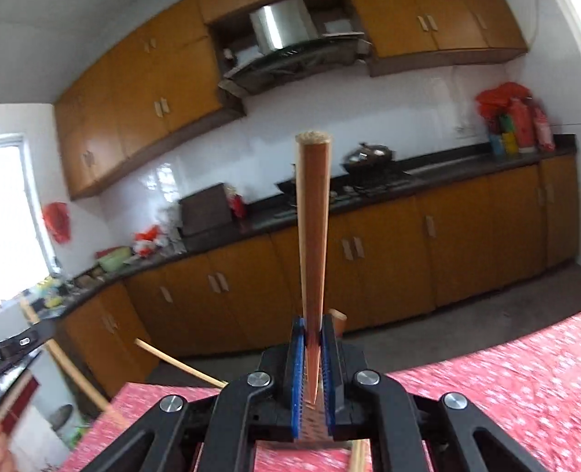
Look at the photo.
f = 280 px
The point at (249, 94) lies at roughly 5.8 feet from the camera.
From the point at (372, 213) to the point at (249, 94) it is 3.9 feet.
The distance of the point at (307, 41) from the point at (155, 98) is about 3.3 feet.
Relative to the camera, the point at (516, 402) sits at a depth of 0.8 feet.
Taking depth into account, the point at (516, 402) and the point at (375, 207) are 3.8 feet apart.
